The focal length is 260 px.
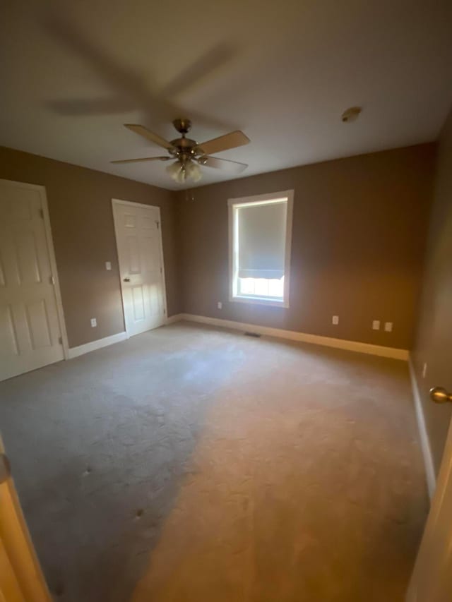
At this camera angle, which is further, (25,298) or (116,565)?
(25,298)

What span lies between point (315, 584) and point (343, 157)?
3745 mm

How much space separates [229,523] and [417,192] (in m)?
3.49

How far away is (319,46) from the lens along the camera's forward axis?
1451 millimetres

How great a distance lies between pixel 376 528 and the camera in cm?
130

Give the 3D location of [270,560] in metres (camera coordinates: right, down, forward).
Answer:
(0.21, 1.19, 1.18)

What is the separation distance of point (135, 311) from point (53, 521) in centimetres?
310

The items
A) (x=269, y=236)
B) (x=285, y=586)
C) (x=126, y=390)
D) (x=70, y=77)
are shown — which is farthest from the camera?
(x=269, y=236)

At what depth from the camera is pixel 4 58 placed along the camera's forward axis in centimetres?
151

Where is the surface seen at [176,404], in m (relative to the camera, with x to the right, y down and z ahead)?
(-0.45, 0.96, 2.37)

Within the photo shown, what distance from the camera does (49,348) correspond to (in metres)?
3.23

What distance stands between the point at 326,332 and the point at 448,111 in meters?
2.56

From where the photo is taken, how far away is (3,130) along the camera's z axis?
2.32 metres

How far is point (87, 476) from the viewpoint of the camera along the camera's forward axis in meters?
1.63

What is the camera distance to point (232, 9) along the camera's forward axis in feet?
4.06

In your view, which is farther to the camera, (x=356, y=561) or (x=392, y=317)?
(x=392, y=317)

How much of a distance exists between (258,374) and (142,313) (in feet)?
7.89

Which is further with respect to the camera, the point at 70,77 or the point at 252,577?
the point at 70,77

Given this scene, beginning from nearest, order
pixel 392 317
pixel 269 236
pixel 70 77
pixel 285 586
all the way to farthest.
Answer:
pixel 285 586
pixel 70 77
pixel 392 317
pixel 269 236

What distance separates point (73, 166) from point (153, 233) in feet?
4.72

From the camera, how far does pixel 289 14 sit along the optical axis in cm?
126

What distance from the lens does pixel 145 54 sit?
1516mm

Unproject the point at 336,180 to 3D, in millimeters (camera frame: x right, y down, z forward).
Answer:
(1397, -1527, 3254)
